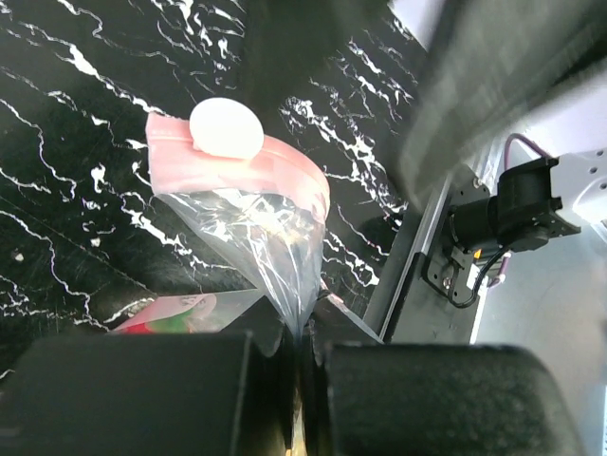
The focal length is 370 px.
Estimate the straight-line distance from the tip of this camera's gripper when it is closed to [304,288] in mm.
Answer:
61

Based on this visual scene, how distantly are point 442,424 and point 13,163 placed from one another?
335mm

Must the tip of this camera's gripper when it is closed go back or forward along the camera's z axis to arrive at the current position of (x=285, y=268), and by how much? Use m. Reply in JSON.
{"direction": "back", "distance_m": 0.062}

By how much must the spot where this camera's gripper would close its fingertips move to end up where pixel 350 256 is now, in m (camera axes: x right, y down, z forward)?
(0.052, 0.008, 0.262)

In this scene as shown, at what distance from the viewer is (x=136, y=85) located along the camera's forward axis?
1.080 ft

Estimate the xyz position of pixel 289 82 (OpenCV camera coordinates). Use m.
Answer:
(-0.005, -0.047, 0.115)

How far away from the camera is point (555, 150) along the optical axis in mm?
698

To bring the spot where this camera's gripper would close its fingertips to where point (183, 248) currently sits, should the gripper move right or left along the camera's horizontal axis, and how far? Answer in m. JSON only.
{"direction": "left", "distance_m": 0.103}

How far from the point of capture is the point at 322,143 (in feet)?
1.393

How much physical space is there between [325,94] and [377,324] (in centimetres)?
40.0

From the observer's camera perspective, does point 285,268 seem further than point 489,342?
No

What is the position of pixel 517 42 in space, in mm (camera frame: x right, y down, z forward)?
(38, -33, 65)

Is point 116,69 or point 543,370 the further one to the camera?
point 116,69

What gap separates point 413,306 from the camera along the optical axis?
0.439 metres

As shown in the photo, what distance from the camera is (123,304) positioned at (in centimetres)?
28.8

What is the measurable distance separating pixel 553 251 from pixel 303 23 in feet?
2.246

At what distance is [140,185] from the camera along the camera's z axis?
0.313m

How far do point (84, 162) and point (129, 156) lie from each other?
34mm

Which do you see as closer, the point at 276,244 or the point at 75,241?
the point at 276,244

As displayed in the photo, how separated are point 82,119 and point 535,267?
0.646 meters

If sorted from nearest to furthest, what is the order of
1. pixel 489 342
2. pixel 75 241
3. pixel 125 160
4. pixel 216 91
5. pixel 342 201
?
pixel 75 241 < pixel 125 160 < pixel 216 91 < pixel 342 201 < pixel 489 342

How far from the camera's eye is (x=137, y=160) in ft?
1.038

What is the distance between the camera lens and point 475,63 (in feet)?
0.213

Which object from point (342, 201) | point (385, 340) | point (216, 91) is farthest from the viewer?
point (342, 201)

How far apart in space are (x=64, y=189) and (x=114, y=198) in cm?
3.5

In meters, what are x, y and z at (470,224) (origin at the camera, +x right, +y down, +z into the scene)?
(0.209, -0.009, 0.465)

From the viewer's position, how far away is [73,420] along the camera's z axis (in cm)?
2.9
